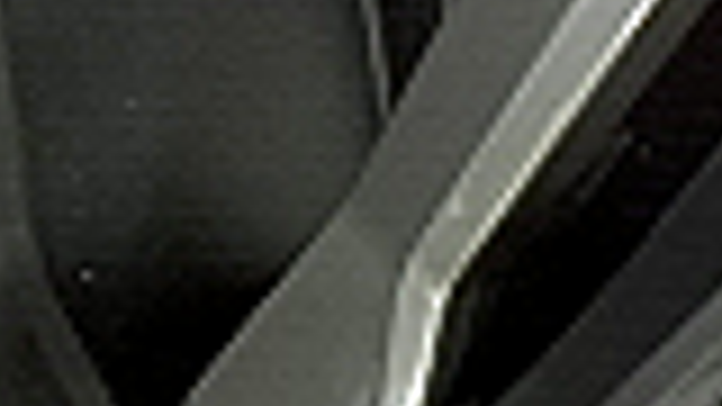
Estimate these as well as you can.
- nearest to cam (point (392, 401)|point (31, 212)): Point (392, 401).
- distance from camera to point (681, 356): 14.6 centimetres.
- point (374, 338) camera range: 17.8 centimetres.
